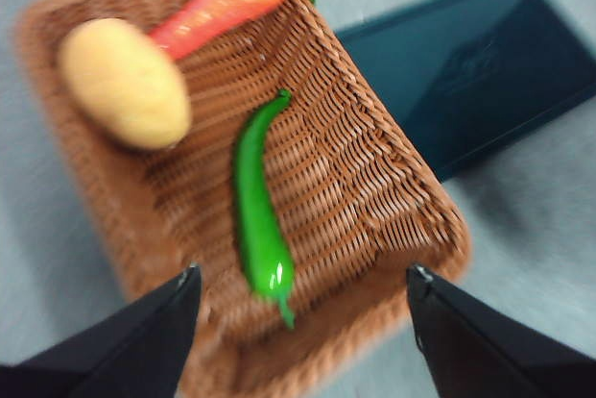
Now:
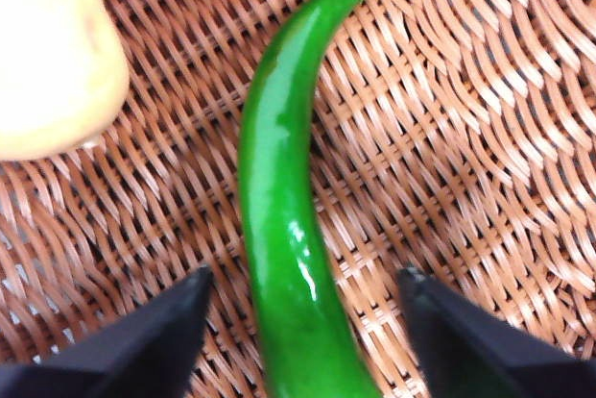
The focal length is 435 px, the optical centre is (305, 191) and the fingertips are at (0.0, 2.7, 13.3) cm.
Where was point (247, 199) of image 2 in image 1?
[238, 183]
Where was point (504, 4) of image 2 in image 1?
[337, 111]
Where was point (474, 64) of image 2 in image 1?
[329, 134]
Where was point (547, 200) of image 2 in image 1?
[360, 190]
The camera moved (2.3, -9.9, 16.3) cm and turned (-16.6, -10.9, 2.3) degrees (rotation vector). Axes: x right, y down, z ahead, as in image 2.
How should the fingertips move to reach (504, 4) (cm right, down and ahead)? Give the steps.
Match in image 1: (337, 111)
Lens distortion: small
Corrected for the turn = (337, 111) rotated by (16.6, 10.9, -2.3) degrees = (425, -40)
Parallax in x = 425 - 504 = -79 px
Pixels from centre = 425 - 305 = 120 px
Depth = (focal length × move right - pixels from centre × move ahead) / parallax = (435 × 2.3 - 120 × 16.3) / (-79) = (1000.5 - 1956) / (-79) = -955.5 / (-79) = 12.1 cm
Right of the camera = (x - centre x) × depth / focal length = (504 - 305) × 12.1 / 435 = 5.5 cm
Down from the camera = (y - centre y) × depth / focal length = (4 - 191) × 12.1 / 435 = -5.2 cm
From the fingertips = (right, down, depth) - fingertips = (5.5, -5.2, 12.1) - (0.0, 2.7, 13.3) = (5.5, -7.9, -1.2) cm
Between the fingers? no
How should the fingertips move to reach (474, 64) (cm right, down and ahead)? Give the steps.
Match in image 1: (329, 134)
Lens distortion: small
Corrected for the turn = (329, 134) rotated by (16.6, 10.9, -2.3) degrees = (415, -11)
Parallax in y = -11 - 64 = -75 px
Pixels from centre = -11 - 191 = -202 px
Depth = (focal length × move down - pixels from centre × move ahead) / parallax = (435 × (-9.9) - (-202) × 16.3) / (-75) = (-4306.5 - (-3292.6)) / (-75) = -1013.9 / (-75) = 13.5 cm
Right of the camera = (x - centre x) × depth / focal length = (474 - 305) × 13.5 / 435 = 5.2 cm
Down from the camera = (y - centre y) × depth / focal length = (64 - 191) × 13.5 / 435 = -3.9 cm
From the fingertips = (right, down, depth) - fingertips = (5.2, -3.9, 13.5) - (0.0, 2.7, 13.3) = (5.2, -6.6, 0.2) cm
Between the fingers? no
